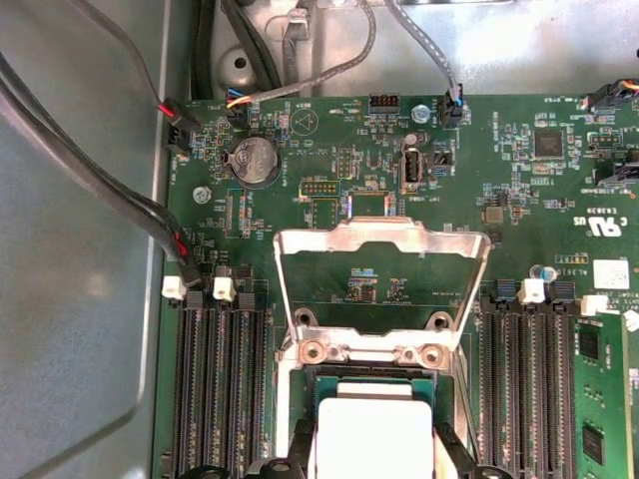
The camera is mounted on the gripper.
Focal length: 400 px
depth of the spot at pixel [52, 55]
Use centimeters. 11.2 cm
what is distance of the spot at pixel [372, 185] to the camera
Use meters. 0.168 m
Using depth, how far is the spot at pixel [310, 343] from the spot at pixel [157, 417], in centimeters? 7.3 cm
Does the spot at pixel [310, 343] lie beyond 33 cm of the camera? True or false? False
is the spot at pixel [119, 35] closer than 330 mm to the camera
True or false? True
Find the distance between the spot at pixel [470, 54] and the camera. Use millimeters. 184 mm
